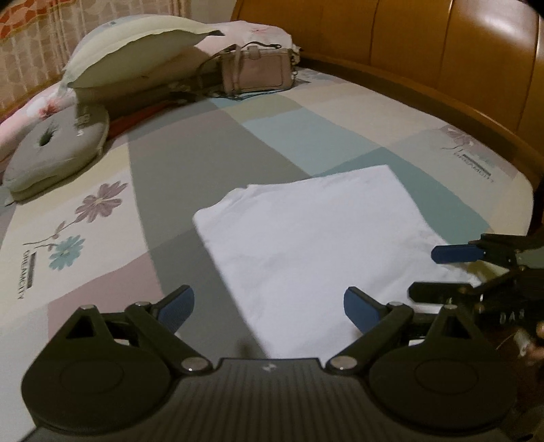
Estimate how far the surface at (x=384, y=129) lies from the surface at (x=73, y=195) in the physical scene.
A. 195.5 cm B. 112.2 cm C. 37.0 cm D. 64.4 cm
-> D
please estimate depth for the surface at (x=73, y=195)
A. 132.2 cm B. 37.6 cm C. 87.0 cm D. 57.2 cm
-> B
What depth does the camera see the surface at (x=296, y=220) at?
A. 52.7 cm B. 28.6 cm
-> B
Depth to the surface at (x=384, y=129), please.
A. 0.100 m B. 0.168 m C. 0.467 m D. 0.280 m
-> C
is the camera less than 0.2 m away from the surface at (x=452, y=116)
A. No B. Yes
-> A
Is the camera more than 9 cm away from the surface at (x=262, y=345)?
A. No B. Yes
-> B
